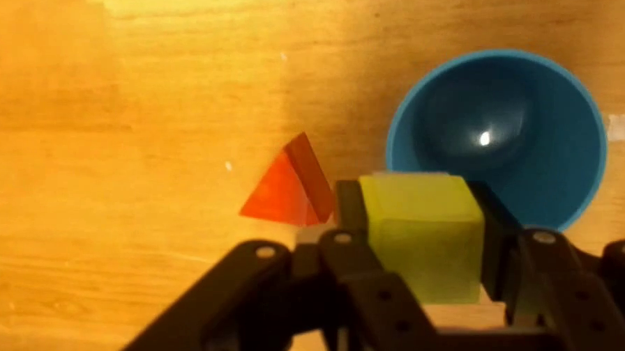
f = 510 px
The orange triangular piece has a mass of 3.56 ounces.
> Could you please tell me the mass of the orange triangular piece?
The orange triangular piece has a mass of 3.56 ounces.
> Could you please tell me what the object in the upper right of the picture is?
It is a round blue container, like a bowl or cup.
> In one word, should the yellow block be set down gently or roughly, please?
Gently
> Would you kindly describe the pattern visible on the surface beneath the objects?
The surface has a streaky wood grain pattern.
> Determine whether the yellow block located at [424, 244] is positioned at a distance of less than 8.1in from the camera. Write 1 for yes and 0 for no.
1
